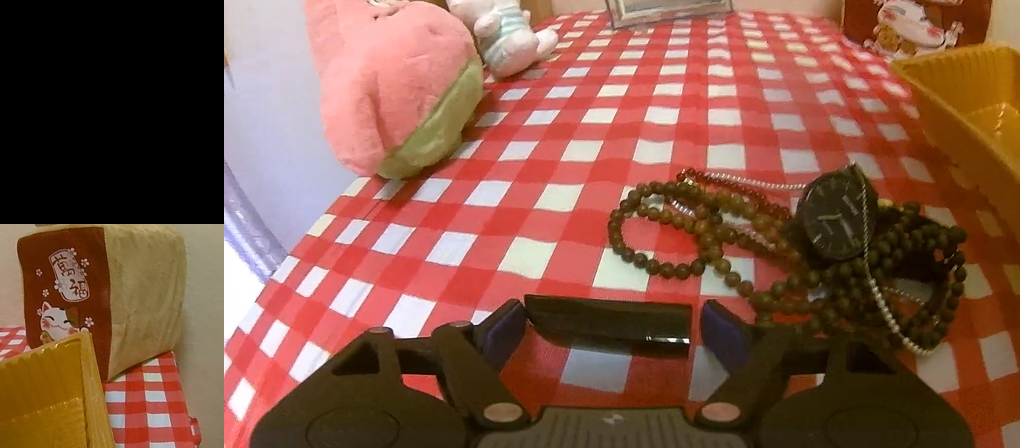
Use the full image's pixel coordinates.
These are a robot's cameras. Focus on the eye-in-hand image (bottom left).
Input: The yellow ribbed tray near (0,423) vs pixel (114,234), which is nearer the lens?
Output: The yellow ribbed tray near (0,423)
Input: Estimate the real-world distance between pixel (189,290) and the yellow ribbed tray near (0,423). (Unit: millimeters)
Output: Around 489 millimeters
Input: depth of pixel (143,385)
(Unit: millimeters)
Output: Around 406 millimeters
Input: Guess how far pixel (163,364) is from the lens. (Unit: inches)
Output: Around 18.6 inches
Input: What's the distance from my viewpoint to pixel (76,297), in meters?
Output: Around 0.429 meters
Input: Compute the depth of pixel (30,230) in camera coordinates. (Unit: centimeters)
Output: Around 61.8 centimeters
